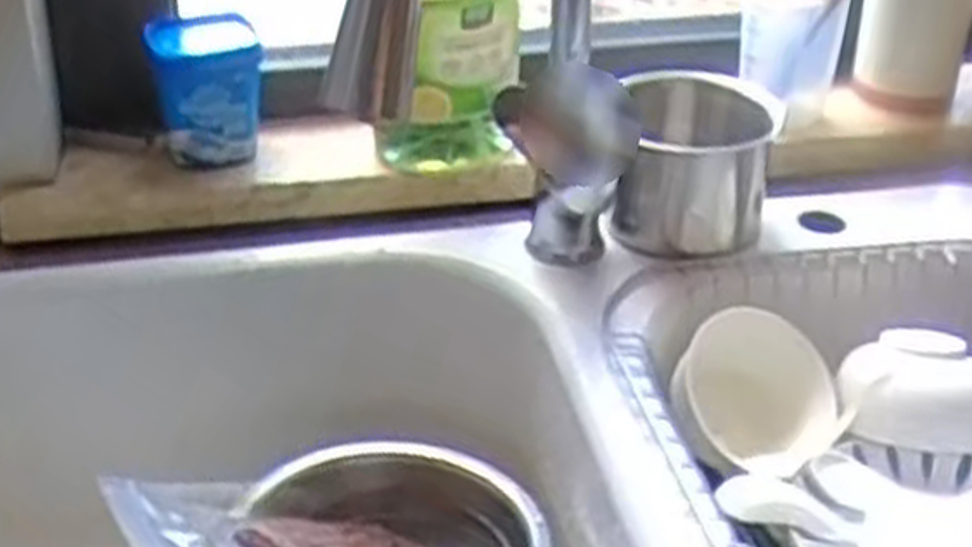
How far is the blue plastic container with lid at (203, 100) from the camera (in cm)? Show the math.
Opposite edges: (207, 15), (207, 168)
True size ≈ 11.6 cm
Size in the image = 168 − 15 = 153 px
Focal length ≈ 1340 px
Depth = focal length × true size / size in the image = 1340 × 11.6 / 153 = 101.6 cm
